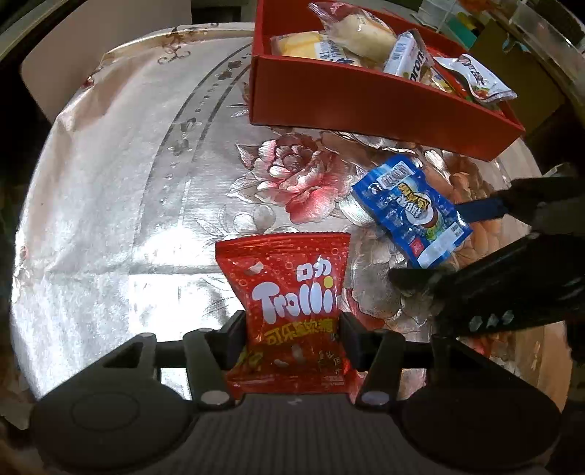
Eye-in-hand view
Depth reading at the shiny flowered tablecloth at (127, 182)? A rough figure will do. About 17cm
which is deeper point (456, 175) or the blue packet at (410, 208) Point (456, 175)
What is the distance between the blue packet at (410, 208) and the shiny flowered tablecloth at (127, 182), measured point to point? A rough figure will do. About 21cm
